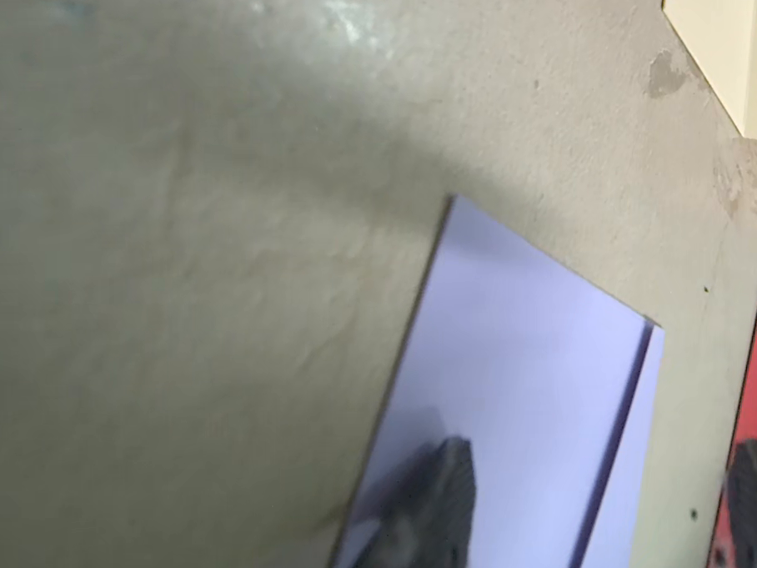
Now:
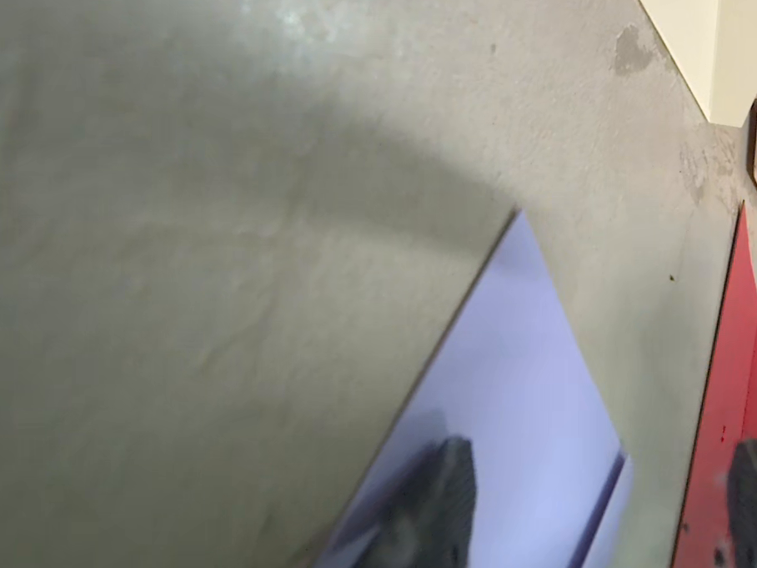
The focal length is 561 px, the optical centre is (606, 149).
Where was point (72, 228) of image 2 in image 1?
[213, 254]
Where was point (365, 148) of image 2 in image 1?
[429, 180]
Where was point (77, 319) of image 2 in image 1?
[216, 326]
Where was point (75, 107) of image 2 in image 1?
[215, 160]
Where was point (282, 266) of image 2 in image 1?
[363, 283]
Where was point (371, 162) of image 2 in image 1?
[434, 192]
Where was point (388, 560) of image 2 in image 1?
on the gripper
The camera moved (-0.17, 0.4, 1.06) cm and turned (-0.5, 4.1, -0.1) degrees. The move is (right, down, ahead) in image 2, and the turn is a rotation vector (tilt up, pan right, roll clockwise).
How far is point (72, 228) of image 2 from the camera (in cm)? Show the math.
Match in image 1: (213, 254)
Lens distortion: small
With the camera's turn undone = (213, 254) rotated by (0.5, -4.1, 0.1) degrees = (150, 254)
Disparity in x = 150 - 72 = 78 px
Pixels from centre = 150 - 606 = -456 px
Depth = (focal length * move right - pixels from centre * move ahead) / disparity = (561 * (-0.17) - (-456) * 1.06) / 78 = (-95.37 - (-483.36)) / 78 = 387.99 / 78 = 5.0 cm
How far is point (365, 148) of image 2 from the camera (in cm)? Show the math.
Match in image 1: (429, 180)
Lens distortion: small
With the camera's turn undone = (429, 180) rotated by (0.5, -4.1, 0.1) degrees = (384, 175)
Disparity in y = 175 - 148 = 27 px
Pixels from centre = 175 - 149 = 26 px
Depth = (focal length * move down - pixels from centre * move ahead) / disparity = (561 * 0.4 - 26 * 1.06) / 27 = (224.4 - 27.56) / 27 = 196.84 / 27 = 7.3 cm
